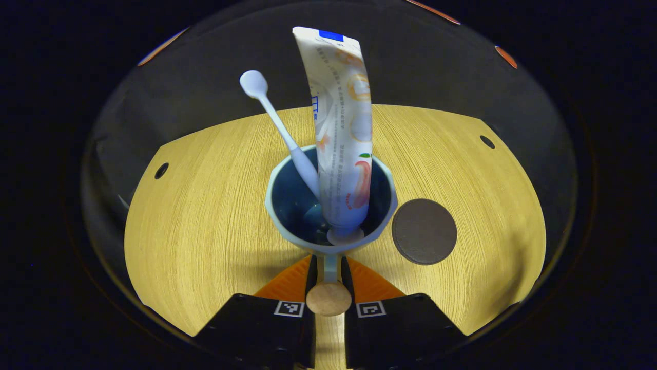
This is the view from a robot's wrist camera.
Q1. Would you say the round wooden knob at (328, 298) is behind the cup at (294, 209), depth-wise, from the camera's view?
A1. no

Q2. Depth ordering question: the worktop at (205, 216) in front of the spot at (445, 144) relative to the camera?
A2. yes

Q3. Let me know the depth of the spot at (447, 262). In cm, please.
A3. 14.1 centimetres or so.

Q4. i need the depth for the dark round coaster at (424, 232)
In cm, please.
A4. Roughly 16.6 centimetres.

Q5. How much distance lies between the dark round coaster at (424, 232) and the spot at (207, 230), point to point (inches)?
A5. I get 10.9 inches.

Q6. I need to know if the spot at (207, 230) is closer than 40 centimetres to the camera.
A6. yes

